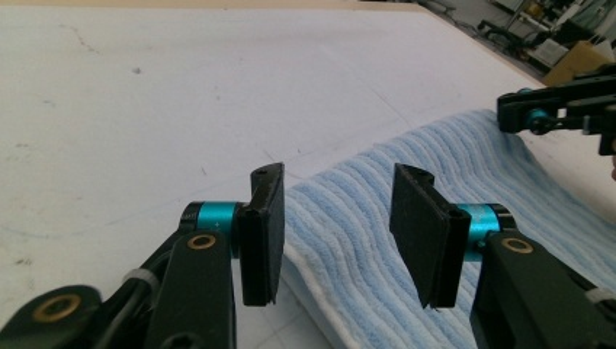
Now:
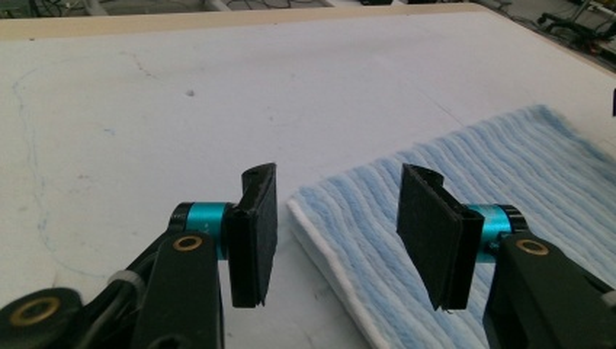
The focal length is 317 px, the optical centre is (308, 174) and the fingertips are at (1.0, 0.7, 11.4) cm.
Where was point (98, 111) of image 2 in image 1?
[36, 82]
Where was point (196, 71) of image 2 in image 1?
[143, 50]
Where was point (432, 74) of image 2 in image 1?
[373, 67]
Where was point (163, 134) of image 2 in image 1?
[109, 108]
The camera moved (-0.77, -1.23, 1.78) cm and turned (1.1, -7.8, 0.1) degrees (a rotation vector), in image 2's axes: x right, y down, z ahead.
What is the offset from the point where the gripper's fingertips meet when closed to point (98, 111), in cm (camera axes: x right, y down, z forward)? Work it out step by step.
Match in image 1: (36, 82)
Lens distortion: small
With the camera's turn undone = (36, 82) rotated by (-1.1, 7.8, -0.1) degrees = (104, 97)
Disparity in y = 97 - 111 = -14 px
Pixels from centre = 97 - 174 = -77 px
Depth = (focal length * move down - pixels from centre * move ahead) / disparity = (317 * (-1.23) - (-77) * 1.78) / (-14) = (-389.91 - (-137.06)) / (-14) = -252.85 / (-14) = 18.1 cm
Right of the camera ~ -12.2 cm
Down from the camera ~ -3.7 cm
Offset = (right, down, depth) - fingertips = (-12.2, -3.7, 18.1) - (1.0, 0.7, 11.4) = (-13.2, -4.4, 6.7) cm
Would closing now pinch that exact spot? no
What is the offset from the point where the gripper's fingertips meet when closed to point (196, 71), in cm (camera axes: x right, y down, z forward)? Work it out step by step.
Match in image 1: (143, 50)
Lens distortion: small
With the camera's turn undone = (143, 50) rotated by (-1.1, 7.8, -0.1) degrees = (195, 64)
Disparity in y = 64 - 71 = -7 px, too small to triangulate
Depth by eye ~ 23.8 cm
Right of the camera = (x - centre x) * depth / focal length = (196 - 308) * 23.8 / 317 = -8.4 cm
Down from the camera = (y - centre y) * depth / focal length = (71 - 174) * 23.8 / 317 = -7.7 cm
Offset = (right, down, depth) - fingertips = (-8.4, -7.7, 23.8) - (1.0, 0.7, 11.4) = (-9.4, -8.4, 12.4) cm
Would closing now pinch that exact spot? no
